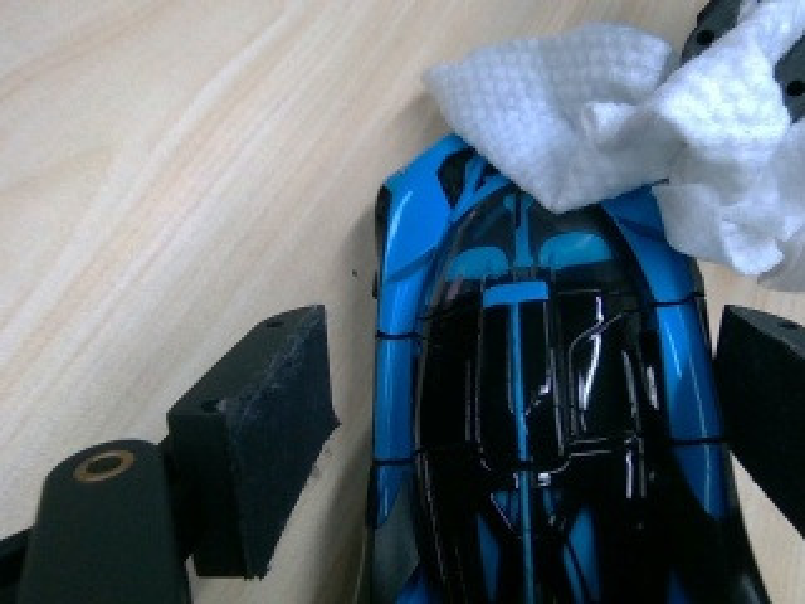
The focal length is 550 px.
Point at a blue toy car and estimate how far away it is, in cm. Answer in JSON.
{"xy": [552, 497], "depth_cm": 7.7}
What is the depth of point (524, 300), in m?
0.087
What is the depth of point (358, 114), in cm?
16.0
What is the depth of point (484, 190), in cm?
10.9
